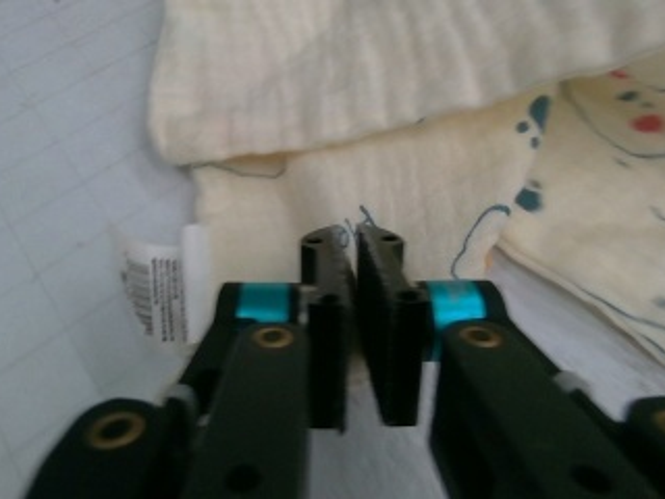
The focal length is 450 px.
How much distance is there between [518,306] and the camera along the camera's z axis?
0.122 metres

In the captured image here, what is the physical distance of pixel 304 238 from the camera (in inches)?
3.93

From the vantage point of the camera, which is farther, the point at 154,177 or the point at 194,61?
the point at 194,61

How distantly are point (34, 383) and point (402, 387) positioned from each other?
0.299 ft

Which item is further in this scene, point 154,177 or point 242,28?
point 242,28

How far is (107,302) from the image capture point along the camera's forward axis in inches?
4.61

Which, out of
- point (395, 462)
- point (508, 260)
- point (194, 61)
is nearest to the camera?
point (395, 462)

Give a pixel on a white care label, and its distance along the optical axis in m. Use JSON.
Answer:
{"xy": [156, 290], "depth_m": 0.119}

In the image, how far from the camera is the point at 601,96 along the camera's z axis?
148 mm

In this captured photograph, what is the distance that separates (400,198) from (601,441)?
80mm

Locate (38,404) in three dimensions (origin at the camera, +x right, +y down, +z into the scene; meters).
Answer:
(-0.072, 0.038, 0.105)

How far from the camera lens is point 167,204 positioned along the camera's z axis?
131 mm

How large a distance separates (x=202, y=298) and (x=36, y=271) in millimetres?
48

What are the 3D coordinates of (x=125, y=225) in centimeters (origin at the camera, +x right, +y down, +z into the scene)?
(-6.0, -0.7, 12.7)

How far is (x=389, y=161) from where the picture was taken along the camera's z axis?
137mm

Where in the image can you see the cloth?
(381,84)

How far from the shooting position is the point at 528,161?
0.137 metres

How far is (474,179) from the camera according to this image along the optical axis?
0.135 metres

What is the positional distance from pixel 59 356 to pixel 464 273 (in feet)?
0.336
